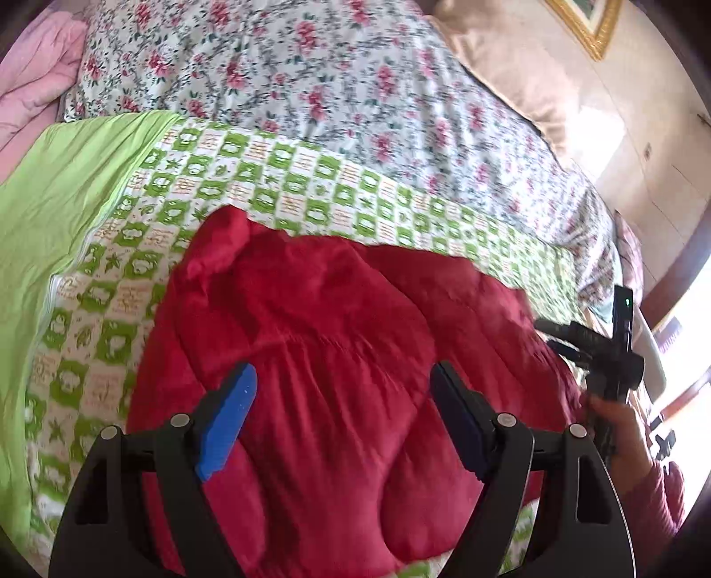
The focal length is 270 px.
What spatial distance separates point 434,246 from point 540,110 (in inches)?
18.27

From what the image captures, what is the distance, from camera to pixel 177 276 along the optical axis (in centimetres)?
17.4

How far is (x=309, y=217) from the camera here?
1.270 ft

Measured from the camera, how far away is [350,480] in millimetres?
122

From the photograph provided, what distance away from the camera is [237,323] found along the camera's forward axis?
6.22 inches

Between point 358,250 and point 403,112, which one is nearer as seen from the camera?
point 358,250

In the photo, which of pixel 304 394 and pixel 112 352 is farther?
pixel 112 352

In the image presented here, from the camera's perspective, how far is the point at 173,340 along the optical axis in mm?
136

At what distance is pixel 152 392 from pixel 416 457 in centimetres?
15.8

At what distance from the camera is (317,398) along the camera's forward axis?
0.473 feet

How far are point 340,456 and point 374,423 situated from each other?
0.029m

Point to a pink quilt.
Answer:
[40, 66]

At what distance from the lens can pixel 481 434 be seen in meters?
0.065

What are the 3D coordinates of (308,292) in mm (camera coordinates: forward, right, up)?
(191, -24, -1)

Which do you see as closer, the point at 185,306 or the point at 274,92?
the point at 185,306

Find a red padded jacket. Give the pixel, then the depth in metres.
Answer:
[320,355], 0.162 metres

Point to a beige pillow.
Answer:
[510, 75]

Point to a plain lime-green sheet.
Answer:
[58, 200]

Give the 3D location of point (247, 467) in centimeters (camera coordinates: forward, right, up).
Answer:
(11.2, -4.8, -9.0)

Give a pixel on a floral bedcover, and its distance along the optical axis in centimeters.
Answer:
(310, 66), 31.4 centimeters

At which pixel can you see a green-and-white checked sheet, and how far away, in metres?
(310,177), 0.418 metres

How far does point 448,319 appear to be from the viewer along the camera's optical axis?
226 mm

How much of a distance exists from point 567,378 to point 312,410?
1.098 feet
